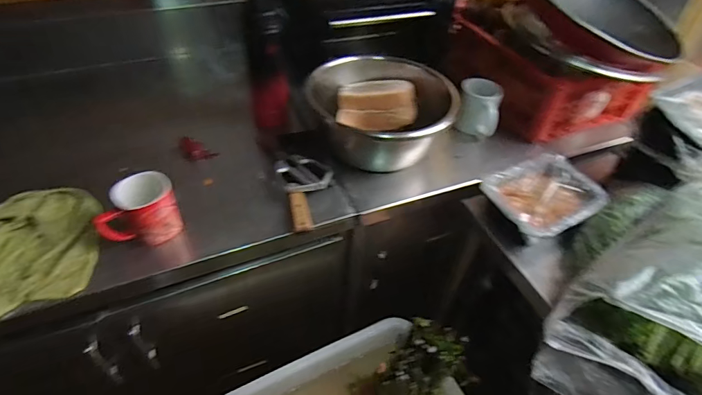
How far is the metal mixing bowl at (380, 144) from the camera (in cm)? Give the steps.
Opposite edges: (306, 100), (460, 100)
Real size ≈ 32.0 cm
Size in the image = 460 - 306 = 154 px
Focal length ≈ 410 px
Depth = focal length × real size / size in the image = 410 × 32.0 / 154 = 85.2 cm
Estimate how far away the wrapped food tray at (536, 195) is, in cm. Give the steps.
Opposite edges: (480, 184), (608, 200)
Real size ≈ 23.0 cm
Size in the image = √((608 - 480)² + (200 - 184)²) = 129 px
Depth = focal length × real size / size in the image = 410 × 23.0 / 129 = 73.1 cm
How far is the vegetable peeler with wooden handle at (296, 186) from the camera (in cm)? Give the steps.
Opposite edges: (298, 155), (298, 232)
Real size ≈ 13.7 cm
Size in the image = 232 - 155 = 77 px
Depth = focal length × real size / size in the image = 410 × 13.7 / 77 = 72.9 cm
